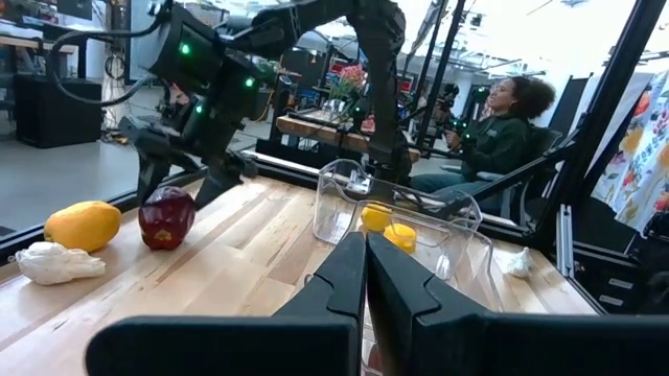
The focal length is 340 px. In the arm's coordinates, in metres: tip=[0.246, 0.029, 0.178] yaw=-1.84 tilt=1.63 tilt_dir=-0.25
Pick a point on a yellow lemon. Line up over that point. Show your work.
Yellow lemon: pixel (400, 234)
Spot straight below the gripper: below the image
Gap right in the image ≈ 0.123 m
Gap up in the image ≈ 0.401 m
Image right, in the arm's axes = (cos(yaw), sin(yaw)) = (cos(-1.84), sin(-1.84)) = (-0.266, -0.964)
Image up, in the arm's axes = (-sin(yaw), cos(yaw)) = (0.964, -0.266)
Move = gap right × image right + gap up × image up = 0.123 × (-0.266, -0.964) + 0.401 × (0.964, -0.266) = (0.354, -0.225) m
Target = tip + move = (0.246, 0.029) + (0.354, -0.225) = (0.600, -0.196) m
Distance to move = √(0.354² + (-0.225)²) = 0.419 m
Lined up already (within 0.02 m)? 0.419 ≥ 0.02, so no
